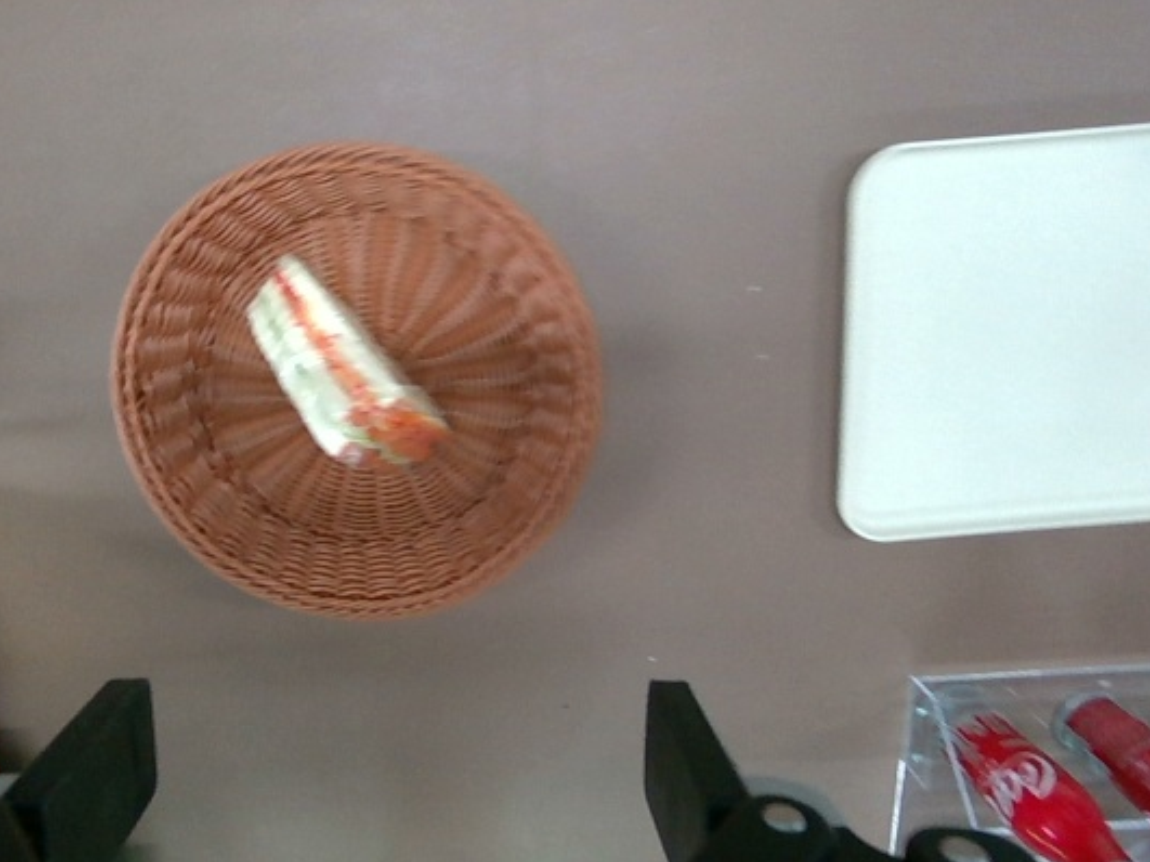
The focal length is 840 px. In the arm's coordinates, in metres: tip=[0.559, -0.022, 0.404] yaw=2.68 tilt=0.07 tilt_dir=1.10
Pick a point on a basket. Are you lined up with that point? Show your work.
Basket: pixel (455, 282)
Going straight down, the gripper lands at: (447, 361)
Offset right in the picture ≈ 0.007 m
Offset up in the picture ≈ 0.051 m
Picture right, in the arm's axes = (cos(yaw), sin(yaw)) = (cos(2.68), sin(2.68)) = (-0.895, 0.445)
Picture up, in the arm's axes = (-sin(yaw), cos(yaw)) = (-0.445, -0.895)
Move = offset right × picture right + offset up × picture up = 0.007 × (-0.895, 0.445) + 0.051 × (-0.445, -0.895) = (-0.029, -0.043) m
Target = tip + move = (0.559, -0.022) + (-0.029, -0.043) = (0.530, -0.065) m
Distance to move = √((-0.029)² + (-0.043)²) = 0.052 m
Lined up (within 0.02 m)? 0.052 ≥ 0.02, so no
